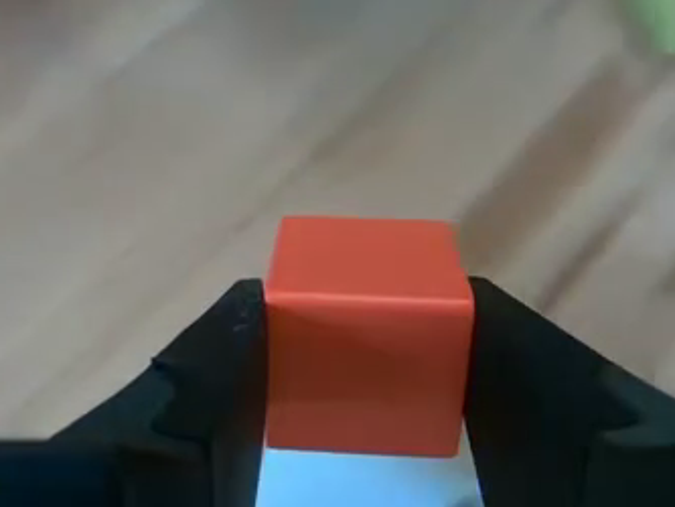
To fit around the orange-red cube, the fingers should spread 2.8cm.
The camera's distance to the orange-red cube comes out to 9.0cm.
